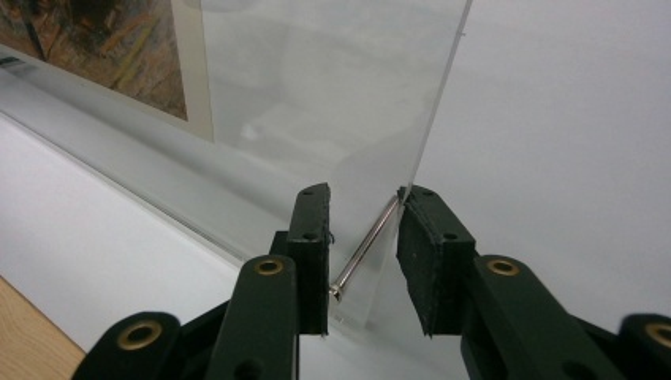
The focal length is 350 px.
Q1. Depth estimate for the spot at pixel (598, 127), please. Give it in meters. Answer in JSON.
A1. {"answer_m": 0.204}

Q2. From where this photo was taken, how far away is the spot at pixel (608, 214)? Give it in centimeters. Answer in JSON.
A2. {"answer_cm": 16.7}

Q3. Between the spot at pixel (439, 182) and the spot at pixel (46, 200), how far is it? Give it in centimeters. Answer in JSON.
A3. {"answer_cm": 21.6}

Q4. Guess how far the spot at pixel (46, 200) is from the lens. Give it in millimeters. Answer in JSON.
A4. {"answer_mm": 189}

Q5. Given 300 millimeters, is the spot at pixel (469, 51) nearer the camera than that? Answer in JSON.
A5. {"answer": true}

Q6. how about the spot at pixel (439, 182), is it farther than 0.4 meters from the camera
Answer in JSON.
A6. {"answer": false}

